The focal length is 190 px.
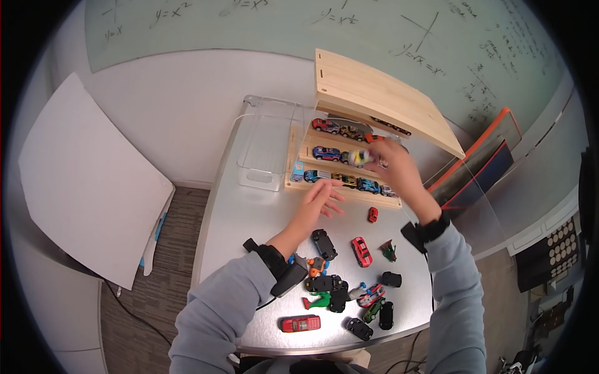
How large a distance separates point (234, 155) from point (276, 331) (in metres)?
0.395

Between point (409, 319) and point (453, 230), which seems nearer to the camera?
point (453, 230)

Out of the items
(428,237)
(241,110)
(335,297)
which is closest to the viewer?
(428,237)

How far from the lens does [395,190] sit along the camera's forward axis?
0.969 ft

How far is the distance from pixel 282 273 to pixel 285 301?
0.068 metres

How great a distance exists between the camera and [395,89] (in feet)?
1.026

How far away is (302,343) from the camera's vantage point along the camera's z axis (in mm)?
279

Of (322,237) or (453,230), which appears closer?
(453,230)

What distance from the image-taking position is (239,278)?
257 mm

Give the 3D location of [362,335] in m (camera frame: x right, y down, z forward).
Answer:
(0.121, 0.279, 0.294)

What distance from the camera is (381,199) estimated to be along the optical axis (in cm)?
47.6

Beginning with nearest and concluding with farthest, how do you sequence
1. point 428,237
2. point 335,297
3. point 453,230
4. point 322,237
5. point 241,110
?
point 453,230
point 428,237
point 335,297
point 322,237
point 241,110

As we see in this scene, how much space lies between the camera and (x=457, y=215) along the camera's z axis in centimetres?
55.1

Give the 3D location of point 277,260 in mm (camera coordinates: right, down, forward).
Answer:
(-40, 105, 298)

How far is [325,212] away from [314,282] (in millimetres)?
139

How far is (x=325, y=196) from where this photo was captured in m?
0.340

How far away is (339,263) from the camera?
37.5 centimetres

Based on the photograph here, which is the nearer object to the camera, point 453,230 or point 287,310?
point 453,230

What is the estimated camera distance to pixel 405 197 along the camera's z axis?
287 millimetres

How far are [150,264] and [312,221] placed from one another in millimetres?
1088

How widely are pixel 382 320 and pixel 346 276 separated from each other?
0.135 m

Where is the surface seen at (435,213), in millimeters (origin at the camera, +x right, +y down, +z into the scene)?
(225, 28, 264)

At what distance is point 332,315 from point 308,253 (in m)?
0.140
